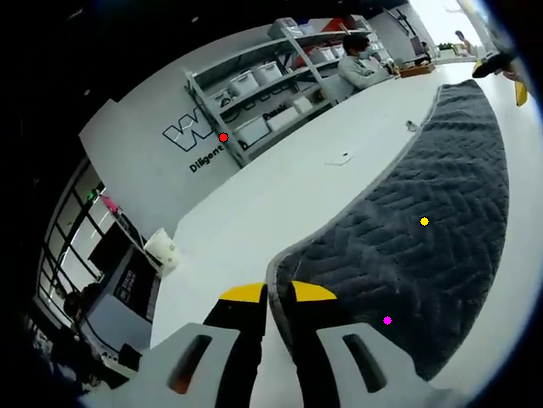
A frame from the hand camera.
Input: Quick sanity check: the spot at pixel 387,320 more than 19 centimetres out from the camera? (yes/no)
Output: No
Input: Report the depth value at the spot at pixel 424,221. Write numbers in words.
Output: Eleven centimetres
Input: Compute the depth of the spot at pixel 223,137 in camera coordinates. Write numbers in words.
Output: Two hundred twenty-five centimetres
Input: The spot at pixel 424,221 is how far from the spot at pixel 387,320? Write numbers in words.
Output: Nine centimetres
